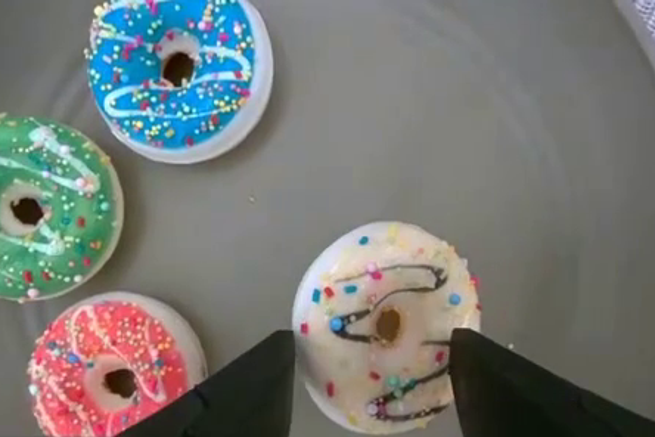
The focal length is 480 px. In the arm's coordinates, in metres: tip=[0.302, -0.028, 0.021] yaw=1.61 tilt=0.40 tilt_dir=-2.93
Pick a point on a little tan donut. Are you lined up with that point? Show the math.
Little tan donut: at (385, 294)
Going straight down, the gripper lands at: (376, 354)
Offset right in the picture ≈ 0.002 m
Offset up in the picture ≈ 0.013 m
Picture right, in the arm's axes = (cos(yaw), sin(yaw)) = (cos(1.61), sin(1.61)) = (-0.039, 0.999)
Picture up, in the arm's axes = (-sin(yaw), cos(yaw)) = (-0.999, -0.039)
Move = offset right × picture right + offset up × picture up = 0.002 × (-0.039, 0.999) + 0.013 × (-0.999, -0.039) = (-0.013, 0.001) m
New position = tip + move = (0.302, -0.028) + (-0.013, 0.001) = (0.289, -0.027) m
Distance to move = √((-0.013)² + 0.001²) = 0.013 m
Lined up (within 0.02 m)? 0.013 < 0.02, so yes
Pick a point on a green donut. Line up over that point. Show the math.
Green donut: at (19, 207)
Going straight down, the gripper lands at: (376, 354)
Offset right in the picture ≈ -0.097 m
Offset up in the picture ≈ 0.038 m
Picture right, in the arm's axes = (cos(yaw), sin(yaw)) = (cos(1.61), sin(1.61)) = (-0.039, 0.999)
Picture up, in the arm's axes = (-sin(yaw), cos(yaw)) = (-0.999, -0.039)
Move = offset right × picture right + offset up × picture up = -0.097 × (-0.039, 0.999) + 0.038 × (-0.999, -0.039) = (-0.034, -0.098) m
New position = tip + move = (0.302, -0.028) + (-0.034, -0.098) = (0.268, -0.126) m
Distance to move = √((-0.034)² + (-0.098)²) = 0.104 m
Lined up before moving (within 0.02 m)? 0.104 ≥ 0.02, so no
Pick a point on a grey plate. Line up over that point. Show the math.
Grey plate: at (471, 118)
Going straight down, the gripper lands at: (376, 354)
Offset right in the picture ≈ 0.026 m
Offset up in the picture ≈ 0.060 m
Picture right, in the arm's axes = (cos(yaw), sin(yaw)) = (cos(1.61), sin(1.61)) = (-0.039, 0.999)
Picture up, in the arm's axes = (-sin(yaw), cos(yaw)) = (-0.999, -0.039)
Move = offset right × picture right + offset up × picture up = 0.026 × (-0.039, 0.999) + 0.060 × (-0.999, -0.039) = (-0.061, 0.024) m
New position = tip + move = (0.302, -0.028) + (-0.061, 0.024) = (0.241, -0.004) m
Distance to move = √((-0.061)² + 0.024²) = 0.066 m
Lined up before moving (within 0.02 m)? 0.066 ≥ 0.02, so no
